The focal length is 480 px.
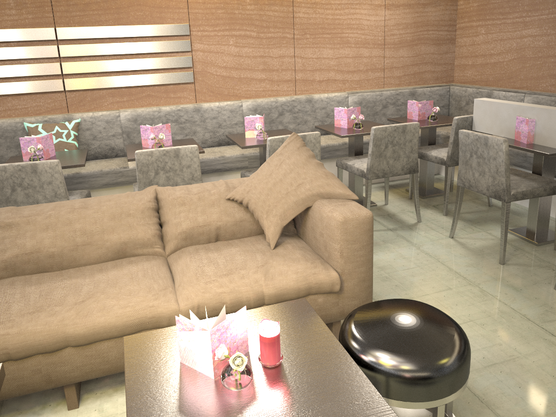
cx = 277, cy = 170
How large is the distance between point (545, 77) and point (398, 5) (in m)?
1.54

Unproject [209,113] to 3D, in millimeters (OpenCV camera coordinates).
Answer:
(-600, -507, 4229)

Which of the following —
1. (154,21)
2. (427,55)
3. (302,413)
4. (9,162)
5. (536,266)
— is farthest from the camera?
(427,55)

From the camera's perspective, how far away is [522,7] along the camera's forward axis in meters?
4.21

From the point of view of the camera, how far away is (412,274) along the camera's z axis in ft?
9.22

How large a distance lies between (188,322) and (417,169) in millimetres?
2492

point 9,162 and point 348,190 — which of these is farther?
point 9,162

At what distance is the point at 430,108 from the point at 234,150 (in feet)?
5.62

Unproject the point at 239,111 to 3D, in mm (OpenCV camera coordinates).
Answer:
(-344, -536, 4312)

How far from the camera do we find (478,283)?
267 centimetres

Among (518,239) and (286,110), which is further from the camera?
(286,110)

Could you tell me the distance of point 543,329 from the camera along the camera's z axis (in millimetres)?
2238

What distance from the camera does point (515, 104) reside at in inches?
125

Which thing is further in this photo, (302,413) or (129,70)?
(129,70)

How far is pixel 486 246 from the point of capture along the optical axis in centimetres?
314

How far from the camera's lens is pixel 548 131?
294 centimetres

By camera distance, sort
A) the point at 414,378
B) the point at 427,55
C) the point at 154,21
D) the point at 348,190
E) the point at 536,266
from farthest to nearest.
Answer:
the point at 427,55 > the point at 154,21 > the point at 536,266 > the point at 348,190 > the point at 414,378

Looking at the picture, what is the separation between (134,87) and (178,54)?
1.57 ft

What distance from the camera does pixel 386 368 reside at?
142 centimetres

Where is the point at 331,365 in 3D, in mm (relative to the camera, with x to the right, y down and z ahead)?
(159, 578, 1423)

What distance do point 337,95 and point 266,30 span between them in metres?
0.91

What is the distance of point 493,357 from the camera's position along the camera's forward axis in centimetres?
206

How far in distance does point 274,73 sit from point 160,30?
1089 mm
